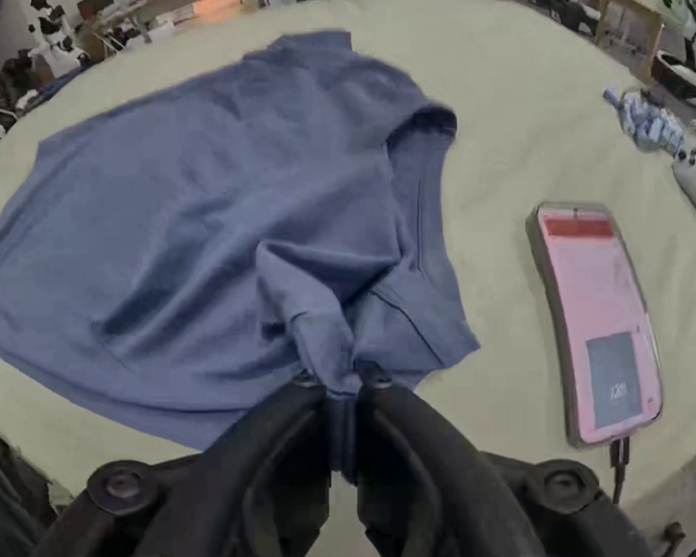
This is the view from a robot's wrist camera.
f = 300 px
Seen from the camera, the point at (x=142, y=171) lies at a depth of 23.0 cm.
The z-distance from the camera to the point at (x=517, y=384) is 14.7 cm.
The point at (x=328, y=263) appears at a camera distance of 14.5 cm.
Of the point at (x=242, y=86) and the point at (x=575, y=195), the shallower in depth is the point at (x=575, y=195).
